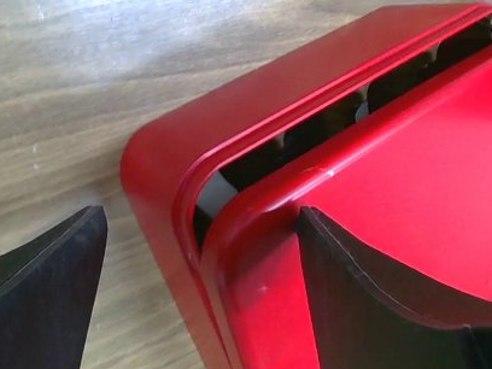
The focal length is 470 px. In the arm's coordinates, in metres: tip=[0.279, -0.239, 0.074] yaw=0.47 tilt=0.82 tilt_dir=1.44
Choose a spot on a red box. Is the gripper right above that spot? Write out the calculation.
Red box: pixel (432, 177)
Spot straight below the gripper: (200, 218)
Offset right in the image ≈ 0.097 m
Offset up in the image ≈ 0.003 m
Image right, in the arm's axes = (cos(yaw), sin(yaw)) = (cos(0.47), sin(0.47)) = (0.892, 0.453)
Image up, in the arm's axes = (-sin(yaw), cos(yaw)) = (-0.453, 0.892)
Move = offset right * image right + offset up * image up = 0.097 * (0.892, 0.453) + 0.003 * (-0.453, 0.892) = (0.085, 0.047) m
Target = tip + move = (0.279, -0.239) + (0.085, 0.047) = (0.364, -0.192) m
Length of the move = sqrt(0.085^2 + 0.047^2) = 0.097 m
Lined up (within 0.02 m)? 0.097 >= 0.02, so no
